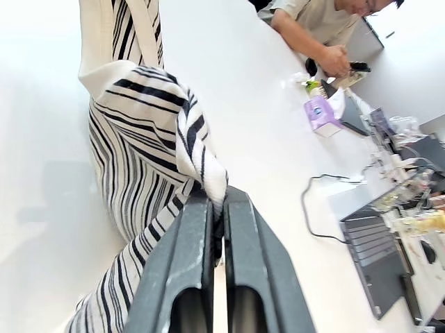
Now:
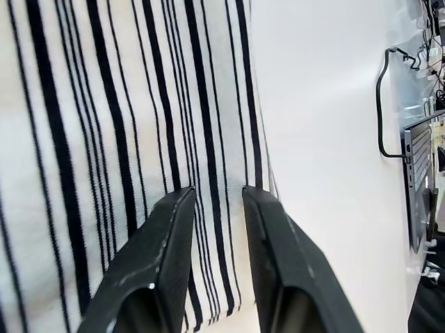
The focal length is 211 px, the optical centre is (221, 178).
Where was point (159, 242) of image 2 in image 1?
on the gripper
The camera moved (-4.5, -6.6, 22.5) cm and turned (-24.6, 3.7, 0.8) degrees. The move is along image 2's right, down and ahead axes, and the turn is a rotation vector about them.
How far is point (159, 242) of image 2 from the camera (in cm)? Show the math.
In image 1: it moves with the camera, so can't triangulate
Estimated depth ≈ 6.3 cm
